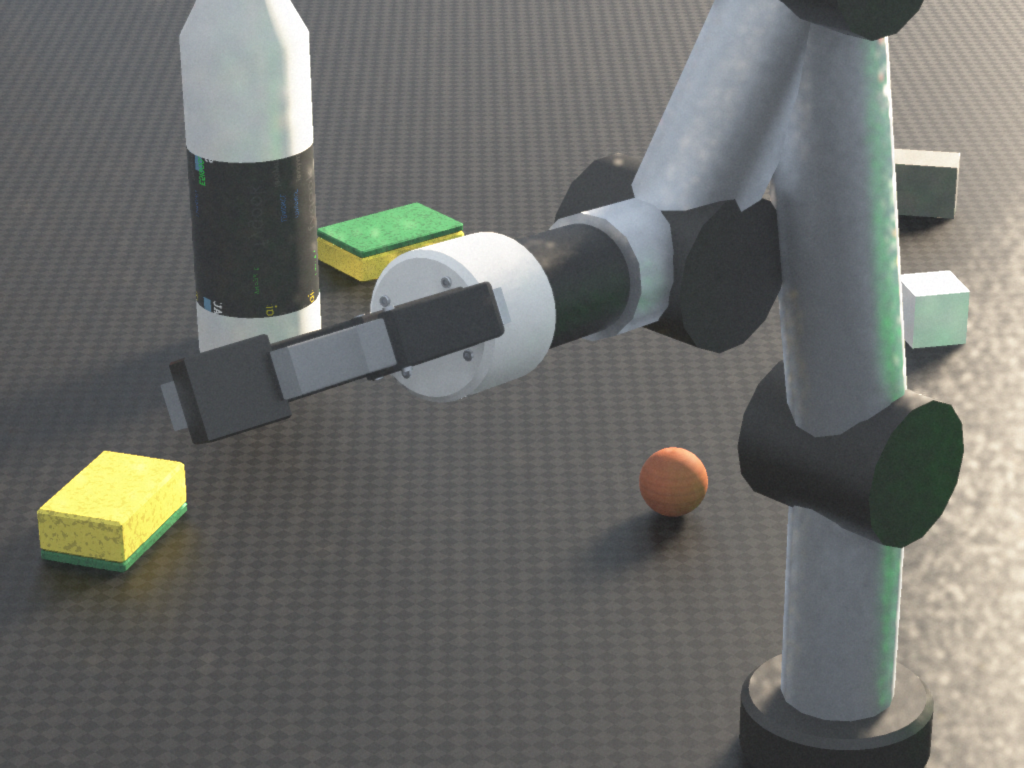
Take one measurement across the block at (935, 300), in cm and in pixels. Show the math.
Physical size ≈ 5.4 cm
Edge pixels: (934, 272), (938, 345)
Size in the image = √((938 - 934)² + (345 - 272)²) = 73 px
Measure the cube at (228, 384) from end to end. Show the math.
Physical size ≈ 3.2 cm
Edge pixels: (217, 348), (243, 431)
Size in the image = √((243 - 217)² + (431 - 348)²) = 87 px
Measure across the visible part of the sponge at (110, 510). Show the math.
Physical size ≈ 6.5 cm
Edge pixels: (77, 475), (147, 548)
Size in the image = √((147 - 77)² + (548 - 475)²) = 101 px
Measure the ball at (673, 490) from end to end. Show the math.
Physical size ≈ 4.2 cm
Edge pixels: (673, 448), (673, 516)
Size in the image = 516 - 448 = 68 px
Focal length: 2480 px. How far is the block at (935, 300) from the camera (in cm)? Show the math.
Depth = focal length × physical size / size in the image = 2480 × 5.4 / 73 = 183.5 cm
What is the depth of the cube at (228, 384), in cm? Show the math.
Depth = focal length × physical size / size in the image = 2480 × 3.2 / 87 = 91.2 cm
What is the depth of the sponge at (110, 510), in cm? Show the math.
Depth = focal length × physical size / size in the image = 2480 × 6.5 / 101 = 159.6 cm
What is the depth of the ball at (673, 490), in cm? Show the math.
Depth = focal length × physical size / size in the image = 2480 × 4.2 / 68 = 153.2 cm
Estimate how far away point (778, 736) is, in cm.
126.0
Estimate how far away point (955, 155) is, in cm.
203.3
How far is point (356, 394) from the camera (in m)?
1.718
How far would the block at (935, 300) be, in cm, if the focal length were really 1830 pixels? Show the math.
Depth = focal length × physical size / size in the image = 1830 × 5.4 / 73 = 135.4 cm
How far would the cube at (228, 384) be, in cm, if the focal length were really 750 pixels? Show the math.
Depth = focal length × physical size / size in the image = 750 × 3.2 / 87 = 27.6 cm
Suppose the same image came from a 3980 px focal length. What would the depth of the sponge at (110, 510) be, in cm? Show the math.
Depth = focal length × physical size / size in the image = 3980 × 6.5 / 101 = 256.1 cm
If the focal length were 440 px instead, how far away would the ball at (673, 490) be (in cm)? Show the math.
Depth = focal length × physical size / size in the image = 440 × 4.2 / 68 = 27.2 cm
